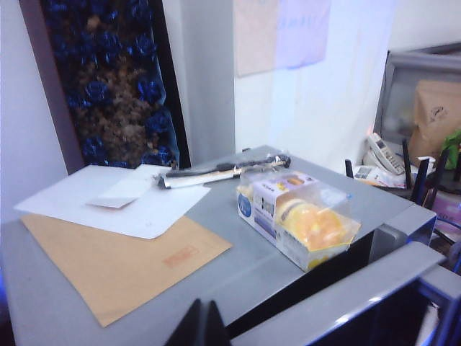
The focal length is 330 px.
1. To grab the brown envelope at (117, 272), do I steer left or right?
Left.
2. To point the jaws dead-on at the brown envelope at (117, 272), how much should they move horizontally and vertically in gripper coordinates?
Left by 10.7 cm, down by 15.7 cm.
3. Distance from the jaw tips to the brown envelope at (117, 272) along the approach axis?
16.5 cm.
